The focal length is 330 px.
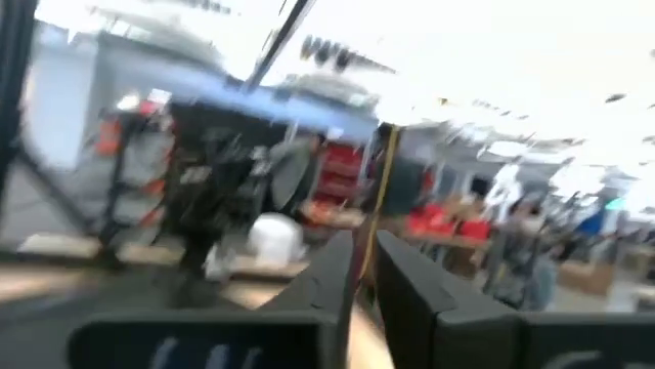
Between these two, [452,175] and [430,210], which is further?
[452,175]

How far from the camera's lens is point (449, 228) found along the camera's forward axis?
3.328m

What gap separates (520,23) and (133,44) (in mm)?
3632

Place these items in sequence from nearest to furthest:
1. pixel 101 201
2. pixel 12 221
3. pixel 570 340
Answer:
pixel 570 340
pixel 12 221
pixel 101 201

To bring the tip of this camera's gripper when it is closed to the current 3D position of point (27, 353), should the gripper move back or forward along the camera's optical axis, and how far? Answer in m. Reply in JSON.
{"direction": "forward", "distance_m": 0.254}

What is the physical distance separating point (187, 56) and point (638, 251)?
18.124 ft

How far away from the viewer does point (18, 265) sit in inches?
22.96

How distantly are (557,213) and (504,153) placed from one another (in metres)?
1.005

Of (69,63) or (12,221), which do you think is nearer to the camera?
(12,221)

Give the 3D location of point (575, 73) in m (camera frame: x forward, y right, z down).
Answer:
(3.364, 2.528, -1.154)

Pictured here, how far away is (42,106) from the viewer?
285.8 centimetres

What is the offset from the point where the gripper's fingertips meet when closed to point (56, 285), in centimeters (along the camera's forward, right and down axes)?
(43.7, -46.3, 14.7)

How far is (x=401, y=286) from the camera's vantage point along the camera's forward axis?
7.8cm

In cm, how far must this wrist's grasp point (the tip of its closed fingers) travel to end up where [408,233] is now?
306.7

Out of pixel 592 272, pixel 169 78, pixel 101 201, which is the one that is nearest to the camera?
pixel 101 201

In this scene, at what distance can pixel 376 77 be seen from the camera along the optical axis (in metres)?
3.759

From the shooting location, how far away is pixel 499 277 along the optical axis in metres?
4.012

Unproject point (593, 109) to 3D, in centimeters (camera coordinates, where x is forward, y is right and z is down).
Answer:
(369.8, 297.5, -86.5)

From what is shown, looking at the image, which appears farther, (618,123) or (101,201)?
(618,123)

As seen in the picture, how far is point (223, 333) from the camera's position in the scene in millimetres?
35

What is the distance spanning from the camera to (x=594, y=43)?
3.072 metres

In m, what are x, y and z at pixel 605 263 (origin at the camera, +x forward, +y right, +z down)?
(4.008, 3.375, 0.950)

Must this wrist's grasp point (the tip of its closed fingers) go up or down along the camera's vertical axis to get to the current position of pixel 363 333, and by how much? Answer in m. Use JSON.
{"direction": "down", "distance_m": 0.258}

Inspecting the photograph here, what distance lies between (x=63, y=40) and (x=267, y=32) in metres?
1.806

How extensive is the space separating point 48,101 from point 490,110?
4544 mm

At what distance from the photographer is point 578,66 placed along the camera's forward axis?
10.807 ft

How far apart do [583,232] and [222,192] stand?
488.8cm
